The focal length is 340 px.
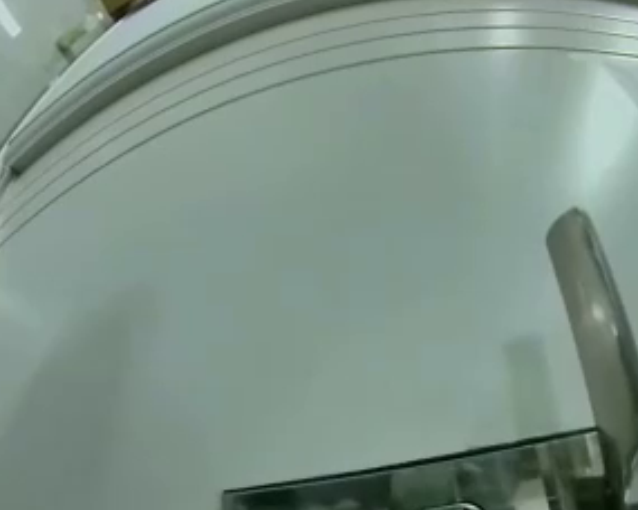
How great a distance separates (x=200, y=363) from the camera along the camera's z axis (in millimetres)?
232

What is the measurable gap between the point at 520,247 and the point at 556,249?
0.249 ft

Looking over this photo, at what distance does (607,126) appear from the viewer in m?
0.239

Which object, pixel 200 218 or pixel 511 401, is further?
pixel 200 218

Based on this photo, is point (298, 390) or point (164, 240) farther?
point (164, 240)

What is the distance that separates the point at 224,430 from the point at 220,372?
39mm

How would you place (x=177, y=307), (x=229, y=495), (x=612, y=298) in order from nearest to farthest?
(x=612, y=298) → (x=229, y=495) → (x=177, y=307)

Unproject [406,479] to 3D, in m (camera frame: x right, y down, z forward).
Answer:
(0.035, 0.106, 0.134)

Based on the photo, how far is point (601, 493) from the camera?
3.53 inches

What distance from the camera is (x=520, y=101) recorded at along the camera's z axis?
28.8cm

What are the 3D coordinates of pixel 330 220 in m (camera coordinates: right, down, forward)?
(0.008, -0.025, 0.263)

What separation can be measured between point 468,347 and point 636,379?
0.317 ft

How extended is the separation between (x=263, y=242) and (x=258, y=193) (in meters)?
0.060

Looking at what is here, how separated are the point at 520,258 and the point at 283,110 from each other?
1.008 feet

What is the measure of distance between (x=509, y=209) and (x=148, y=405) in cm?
28.5

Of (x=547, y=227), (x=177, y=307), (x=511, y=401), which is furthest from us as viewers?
(x=177, y=307)

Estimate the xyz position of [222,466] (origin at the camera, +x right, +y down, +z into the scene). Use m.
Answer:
(-0.065, 0.116, 0.182)

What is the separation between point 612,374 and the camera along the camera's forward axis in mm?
80

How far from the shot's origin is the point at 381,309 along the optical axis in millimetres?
201

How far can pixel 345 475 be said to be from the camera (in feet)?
0.493

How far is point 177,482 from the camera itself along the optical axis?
0.619ft

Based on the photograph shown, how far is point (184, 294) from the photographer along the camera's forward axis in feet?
0.913

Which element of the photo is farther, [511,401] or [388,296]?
[388,296]
